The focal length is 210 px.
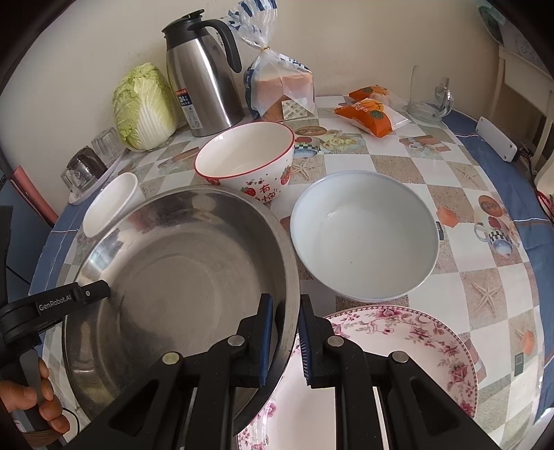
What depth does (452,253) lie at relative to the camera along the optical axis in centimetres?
16.7

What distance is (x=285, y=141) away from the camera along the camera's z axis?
0.721ft

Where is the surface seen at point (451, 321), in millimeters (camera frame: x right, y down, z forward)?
(152, 69, 135)

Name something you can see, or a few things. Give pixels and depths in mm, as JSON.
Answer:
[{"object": "floral plate", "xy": [411, 342], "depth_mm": 128}, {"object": "strawberry bowl", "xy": [248, 163], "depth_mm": 273}, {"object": "pale round bowl", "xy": [364, 239], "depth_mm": 176}]

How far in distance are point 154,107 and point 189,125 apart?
3.67 inches

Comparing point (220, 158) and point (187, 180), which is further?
point (187, 180)

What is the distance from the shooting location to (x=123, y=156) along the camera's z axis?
438mm

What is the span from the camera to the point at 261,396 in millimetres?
86

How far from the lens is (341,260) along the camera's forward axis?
0.174m

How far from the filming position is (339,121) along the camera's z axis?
0.324 meters

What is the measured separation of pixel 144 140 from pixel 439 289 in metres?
0.561

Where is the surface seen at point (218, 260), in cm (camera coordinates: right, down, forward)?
(-5.3, 1.4, 17.6)

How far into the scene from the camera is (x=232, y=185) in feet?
0.622

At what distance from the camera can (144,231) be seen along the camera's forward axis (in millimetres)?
197

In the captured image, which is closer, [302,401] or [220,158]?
[302,401]

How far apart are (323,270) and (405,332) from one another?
0.272ft

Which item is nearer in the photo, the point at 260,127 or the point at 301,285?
the point at 301,285

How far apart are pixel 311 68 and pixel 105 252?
0.519m
